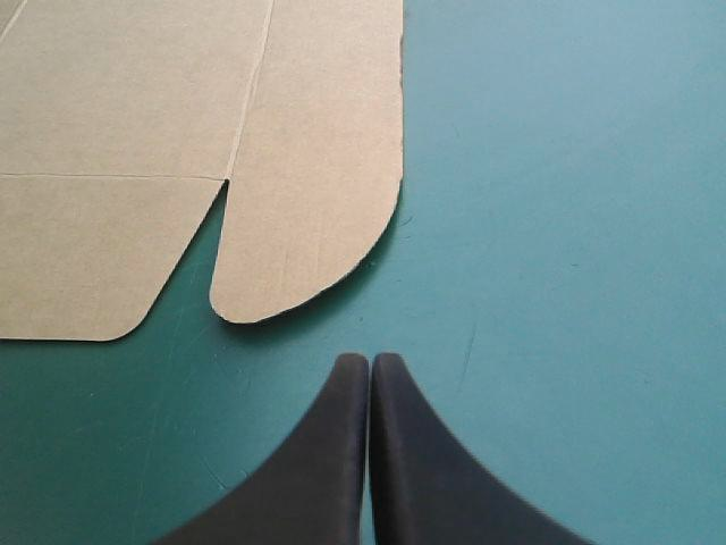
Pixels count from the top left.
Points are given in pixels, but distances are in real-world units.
Euclidean distance the spot at pixel <644, 179> to the spot at pixel <190, 52>: 28.0 cm
the spot at pixel <442, 97>–the spot at pixel <98, 70> distance: 21.6 cm
depth gap the spot at pixel <190, 52> vs the spot at pixel <623, 323>: 11.7 cm
depth difference (the spot at pixel <98, 70> farther than the spot at pixel <379, 162>): 5.3 cm
lens-to-spot at pixel <245, 231> distance: 27.9 cm
